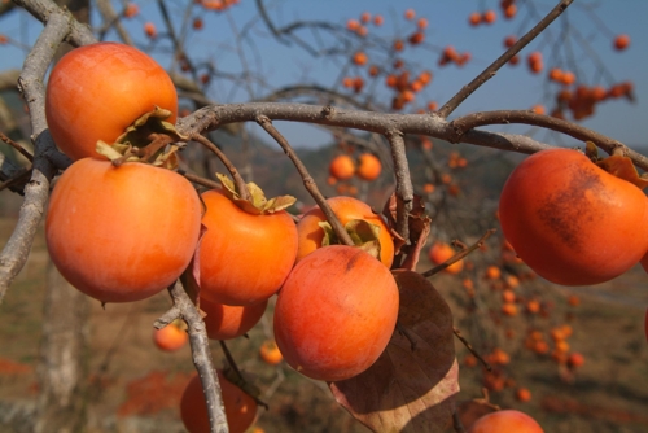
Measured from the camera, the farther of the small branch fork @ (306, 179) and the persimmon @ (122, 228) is the small branch fork.
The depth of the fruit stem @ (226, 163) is 346 mm.
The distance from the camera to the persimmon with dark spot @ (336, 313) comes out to 320 mm.
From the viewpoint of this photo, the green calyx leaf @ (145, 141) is 334 mm away.
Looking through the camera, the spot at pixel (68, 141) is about 322 mm away.
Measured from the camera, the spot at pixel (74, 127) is 319 mm away.
